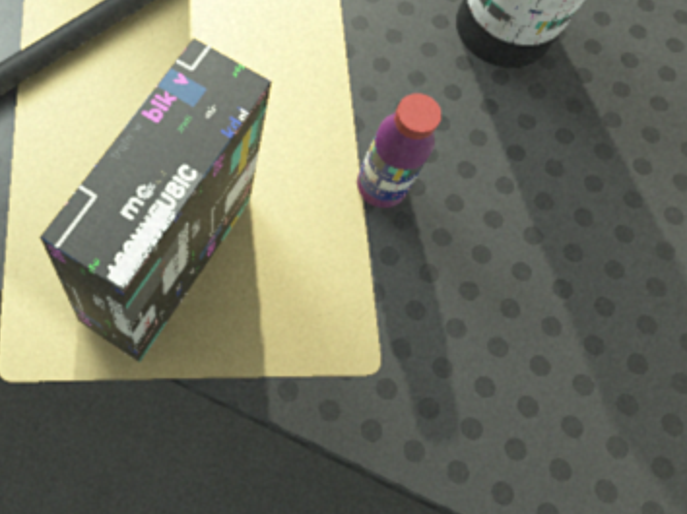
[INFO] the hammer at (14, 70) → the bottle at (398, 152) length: 33.4 centimeters
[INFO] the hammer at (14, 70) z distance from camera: 69.7 centimeters
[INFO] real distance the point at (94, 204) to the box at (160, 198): 3.9 centimeters
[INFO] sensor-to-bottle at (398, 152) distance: 64.7 centimeters
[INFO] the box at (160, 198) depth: 49.7 centimeters
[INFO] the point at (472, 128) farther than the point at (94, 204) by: 28.9 centimeters
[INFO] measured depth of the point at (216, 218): 62.2 centimeters
